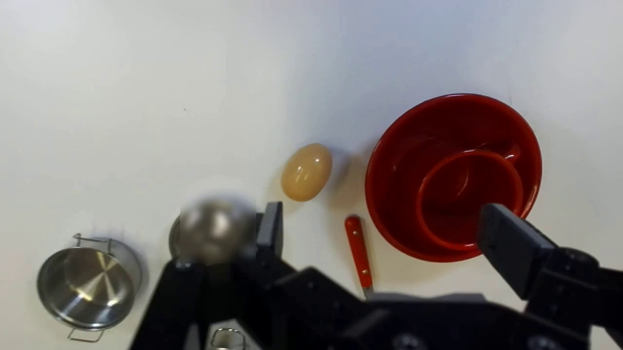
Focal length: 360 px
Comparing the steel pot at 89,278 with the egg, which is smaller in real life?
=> the egg
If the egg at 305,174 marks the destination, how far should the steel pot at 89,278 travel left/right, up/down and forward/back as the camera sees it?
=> 24.6 cm to the right / 11.8 cm up / 6.0 cm back
